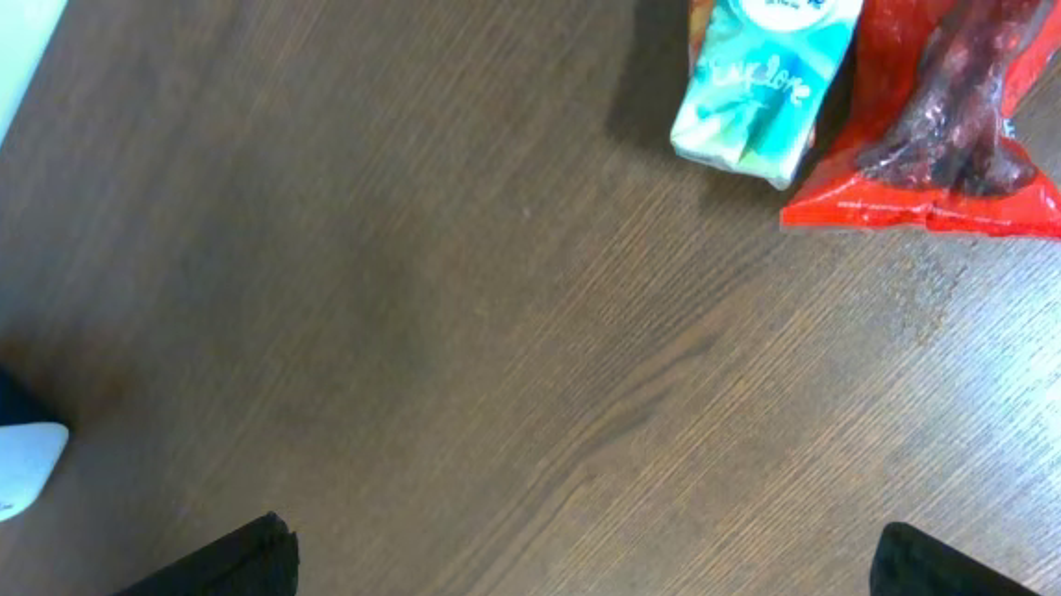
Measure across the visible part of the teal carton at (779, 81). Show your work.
Actual span ≈ 5.2 cm
Opposite edges: (698, 54), (824, 96)
Span in pixels = √((824 − 698)² + (96 − 54)²) = 133 px
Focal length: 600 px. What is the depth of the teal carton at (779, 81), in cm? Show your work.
Depth = focal length × actual span ÷ span in pixels = 600 × 5.2 ÷ 133 = 23.5 cm
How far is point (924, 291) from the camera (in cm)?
27.6
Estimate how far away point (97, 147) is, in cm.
37.0
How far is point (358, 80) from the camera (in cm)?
32.7
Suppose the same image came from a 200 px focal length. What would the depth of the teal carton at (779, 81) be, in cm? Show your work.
Depth = focal length × actual span ÷ span in pixels = 200 × 5.2 ÷ 133 = 7.8 cm
